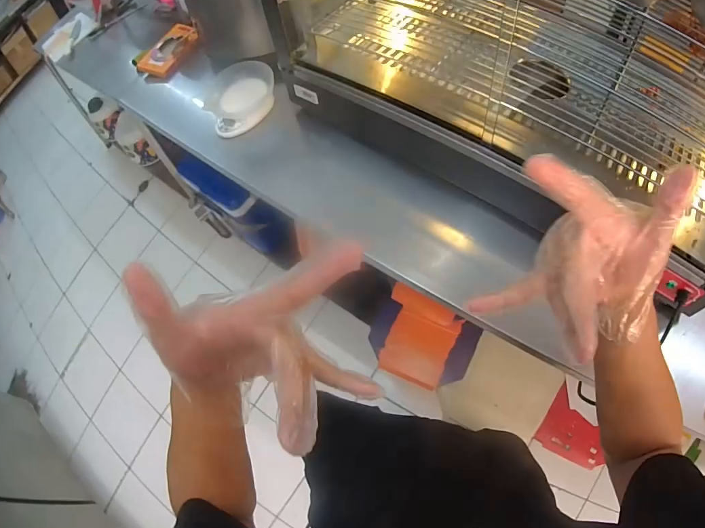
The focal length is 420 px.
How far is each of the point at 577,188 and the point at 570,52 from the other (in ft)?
2.035

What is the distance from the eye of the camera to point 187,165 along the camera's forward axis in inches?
51.35

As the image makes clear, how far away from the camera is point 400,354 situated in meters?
1.101

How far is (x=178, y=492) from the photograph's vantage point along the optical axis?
35.6 centimetres

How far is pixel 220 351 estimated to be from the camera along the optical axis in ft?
0.929

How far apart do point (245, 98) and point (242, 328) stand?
2.377ft

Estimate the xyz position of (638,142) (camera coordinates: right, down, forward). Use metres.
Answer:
(0.478, -0.203, 0.557)

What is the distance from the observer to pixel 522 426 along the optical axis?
3.163 feet

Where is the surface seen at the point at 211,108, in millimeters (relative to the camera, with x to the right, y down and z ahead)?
(-331, -341, 861)

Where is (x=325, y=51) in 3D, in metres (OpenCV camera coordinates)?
(-0.075, -0.486, 0.869)

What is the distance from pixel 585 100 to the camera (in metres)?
0.618

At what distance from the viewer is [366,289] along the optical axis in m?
1.167

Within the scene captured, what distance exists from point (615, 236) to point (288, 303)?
0.226 meters

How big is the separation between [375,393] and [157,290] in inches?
6.44

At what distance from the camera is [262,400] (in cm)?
145.2

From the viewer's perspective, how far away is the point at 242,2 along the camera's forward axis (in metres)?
0.802
